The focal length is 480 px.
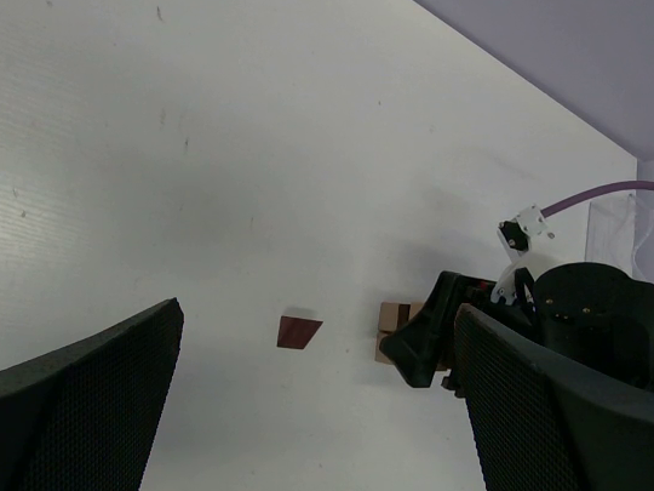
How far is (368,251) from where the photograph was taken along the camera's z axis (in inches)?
19.77

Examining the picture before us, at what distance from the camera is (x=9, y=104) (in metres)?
0.335

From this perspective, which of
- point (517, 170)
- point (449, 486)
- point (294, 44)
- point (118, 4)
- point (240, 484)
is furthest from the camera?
point (517, 170)

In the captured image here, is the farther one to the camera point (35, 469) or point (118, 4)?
point (118, 4)

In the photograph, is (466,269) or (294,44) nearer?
(294,44)

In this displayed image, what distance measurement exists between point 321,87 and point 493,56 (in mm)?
298

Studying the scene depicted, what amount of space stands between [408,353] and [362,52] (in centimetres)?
32.1

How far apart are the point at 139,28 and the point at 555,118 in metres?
0.599

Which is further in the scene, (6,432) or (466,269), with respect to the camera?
(466,269)

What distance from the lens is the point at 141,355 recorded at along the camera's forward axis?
11.9 cm

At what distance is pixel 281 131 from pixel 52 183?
0.657 feet

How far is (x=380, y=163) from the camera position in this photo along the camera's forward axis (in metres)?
0.519

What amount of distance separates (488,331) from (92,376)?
0.293 feet

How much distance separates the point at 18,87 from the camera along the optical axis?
33.9cm

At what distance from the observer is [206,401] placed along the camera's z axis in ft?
1.305

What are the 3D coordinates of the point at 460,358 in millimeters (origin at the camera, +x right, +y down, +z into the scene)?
(40, 33, 139)

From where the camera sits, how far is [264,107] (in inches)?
17.52

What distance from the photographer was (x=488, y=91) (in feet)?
2.066

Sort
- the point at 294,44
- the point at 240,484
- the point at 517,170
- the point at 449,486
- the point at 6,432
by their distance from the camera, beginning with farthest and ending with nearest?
the point at 517,170 → the point at 449,486 → the point at 294,44 → the point at 240,484 → the point at 6,432

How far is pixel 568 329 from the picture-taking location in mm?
277

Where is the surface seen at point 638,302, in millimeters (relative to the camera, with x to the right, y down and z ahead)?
(173, 31, 257)

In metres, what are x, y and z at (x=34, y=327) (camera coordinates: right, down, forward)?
(-0.207, 0.058, 0.334)

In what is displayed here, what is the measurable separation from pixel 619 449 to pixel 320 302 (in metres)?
0.408
